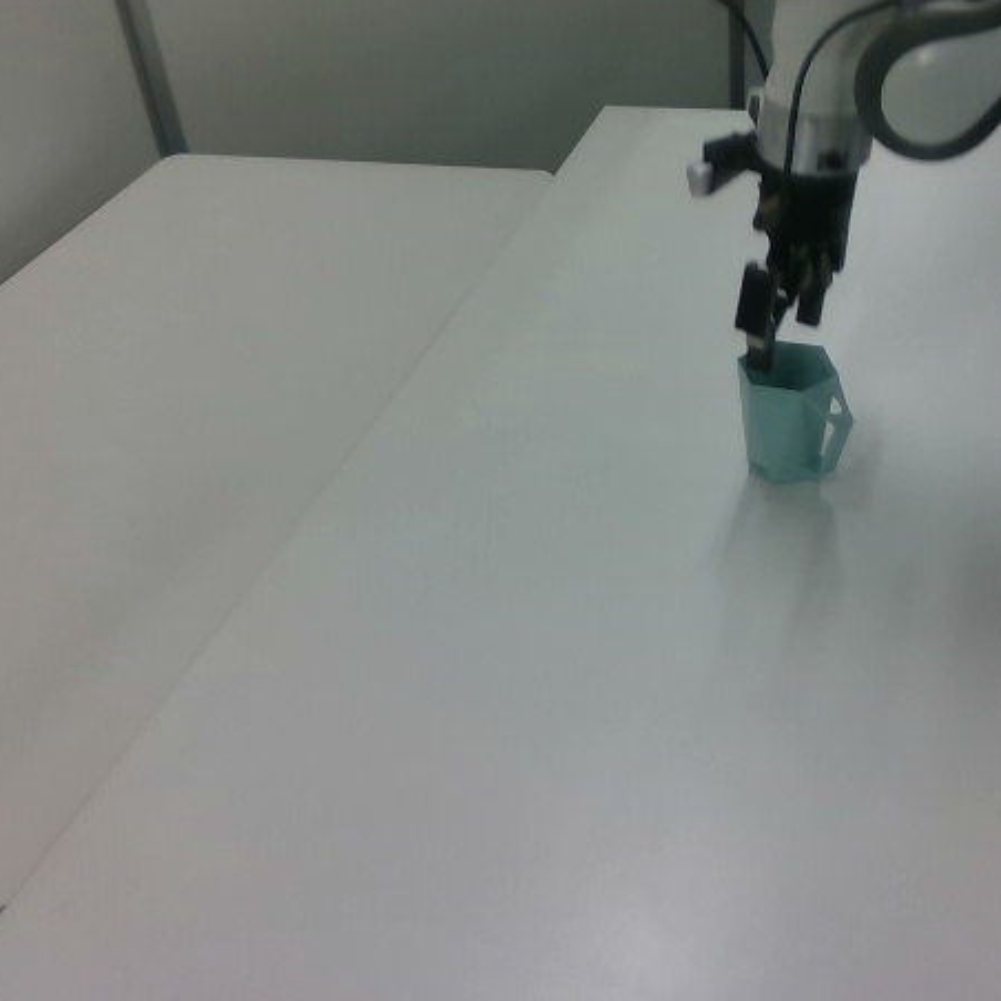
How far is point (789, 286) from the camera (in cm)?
109.1
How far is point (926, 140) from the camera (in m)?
0.895
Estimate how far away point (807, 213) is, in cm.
105.1
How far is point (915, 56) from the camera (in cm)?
87.2
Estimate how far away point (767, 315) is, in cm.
107.5
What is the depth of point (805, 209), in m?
1.049
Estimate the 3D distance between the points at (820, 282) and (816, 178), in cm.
14.1
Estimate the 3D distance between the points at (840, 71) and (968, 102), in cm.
13.2
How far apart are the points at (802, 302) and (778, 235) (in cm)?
12.6
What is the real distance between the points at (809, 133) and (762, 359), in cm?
19.4
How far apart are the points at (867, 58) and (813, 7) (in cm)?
8.0
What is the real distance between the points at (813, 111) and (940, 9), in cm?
13.1
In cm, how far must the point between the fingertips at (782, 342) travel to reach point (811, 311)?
4.5
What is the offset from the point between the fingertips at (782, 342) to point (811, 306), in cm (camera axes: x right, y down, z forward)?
2.8, -3.3, 1.8
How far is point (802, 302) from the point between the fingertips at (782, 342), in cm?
4.7
